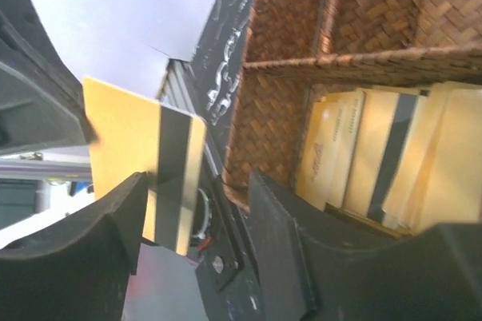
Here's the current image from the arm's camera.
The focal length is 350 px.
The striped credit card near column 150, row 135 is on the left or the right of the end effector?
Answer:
Left
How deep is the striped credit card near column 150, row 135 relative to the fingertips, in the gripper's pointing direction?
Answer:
Approximately 0.005 metres
